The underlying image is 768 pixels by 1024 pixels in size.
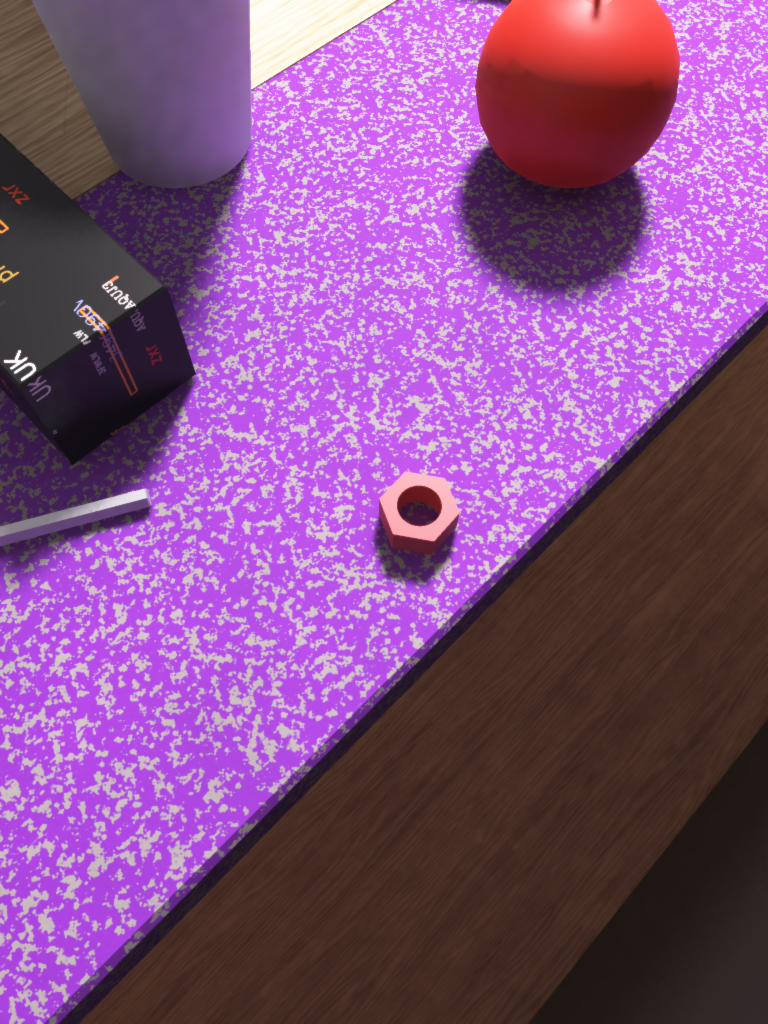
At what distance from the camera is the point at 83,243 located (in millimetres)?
224

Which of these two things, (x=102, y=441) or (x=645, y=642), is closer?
(x=102, y=441)

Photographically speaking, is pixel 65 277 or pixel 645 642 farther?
pixel 645 642

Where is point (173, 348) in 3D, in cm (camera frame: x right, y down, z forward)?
(-6.0, -4.6, 23.8)

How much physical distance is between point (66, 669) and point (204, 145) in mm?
171

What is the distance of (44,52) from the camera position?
315 mm

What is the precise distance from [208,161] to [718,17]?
0.212 metres

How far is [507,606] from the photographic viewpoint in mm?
928

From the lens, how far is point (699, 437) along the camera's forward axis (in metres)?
1.022

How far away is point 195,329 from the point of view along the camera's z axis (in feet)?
0.866

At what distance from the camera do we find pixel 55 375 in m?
0.211

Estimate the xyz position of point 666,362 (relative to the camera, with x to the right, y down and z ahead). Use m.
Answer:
(0.088, -0.047, 0.261)

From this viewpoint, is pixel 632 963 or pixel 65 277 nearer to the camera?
pixel 65 277

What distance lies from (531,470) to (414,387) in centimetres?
4.4

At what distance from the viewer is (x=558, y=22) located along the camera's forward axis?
9.55 inches

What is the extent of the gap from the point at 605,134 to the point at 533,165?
2.4 cm

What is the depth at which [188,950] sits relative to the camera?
782 mm
